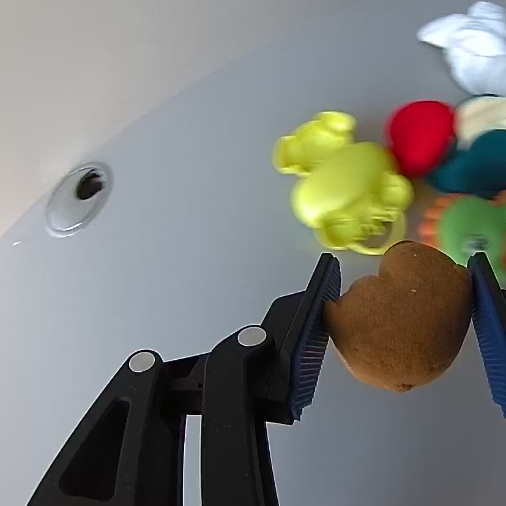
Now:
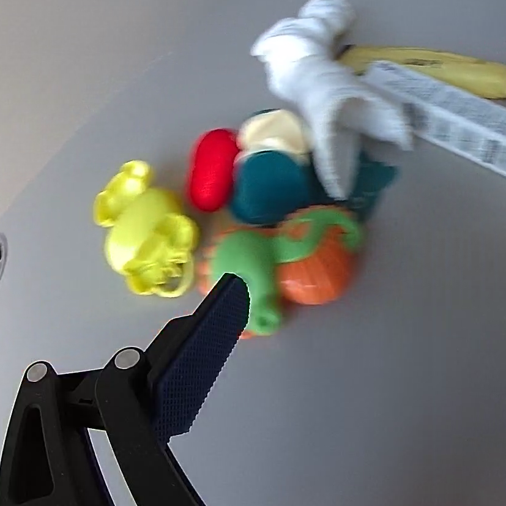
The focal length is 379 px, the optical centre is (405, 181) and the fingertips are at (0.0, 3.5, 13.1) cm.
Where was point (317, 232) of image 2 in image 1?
out of view
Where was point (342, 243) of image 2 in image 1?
out of view
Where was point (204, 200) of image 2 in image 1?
[413, 165]
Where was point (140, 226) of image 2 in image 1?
[352, 177]
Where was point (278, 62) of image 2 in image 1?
[460, 54]
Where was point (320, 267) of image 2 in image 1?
out of view
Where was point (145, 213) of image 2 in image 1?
[359, 165]
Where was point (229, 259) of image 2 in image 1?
[470, 221]
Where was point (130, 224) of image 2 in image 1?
[338, 175]
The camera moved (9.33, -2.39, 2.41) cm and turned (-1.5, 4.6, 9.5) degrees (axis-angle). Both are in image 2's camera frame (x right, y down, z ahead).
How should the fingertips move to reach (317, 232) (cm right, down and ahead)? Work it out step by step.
Match in image 1: out of view, so can't triangulate
Depth ≈ 16.5 cm
Right of the camera = (x − centre x) × depth ÷ focal length = (317 − 405) × 16.5 ÷ 379 = -3.8 cm
Down from the camera = (y − centre y) × depth ÷ focal length = (232 − 181) × 16.5 ÷ 379 = 2.2 cm
From the fingertips = (right, down, depth) − fingertips = (-3.8, 2.2, 16.5) − (0.0, 3.5, 13.1) = (-3.8, -1.3, 3.4) cm
Between the fingers? no
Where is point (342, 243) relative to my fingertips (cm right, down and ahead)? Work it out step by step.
Match in image 1: out of view, so can't triangulate
Depth ≈ 17.1 cm
Right of the camera = (x − centre x) × depth ÷ focal length = (342 − 405) × 17.1 ÷ 379 = -2.8 cm
Down from the camera = (y − centre y) × depth ÷ focal length = (243 − 181) × 17.1 ÷ 379 = 2.8 cm
From the fingertips = (right, down, depth) − fingertips = (-2.8, 2.8, 17.1) − (0.0, 3.5, 13.1) = (-2.8, -0.7, 4.0) cm
Between the fingers? no
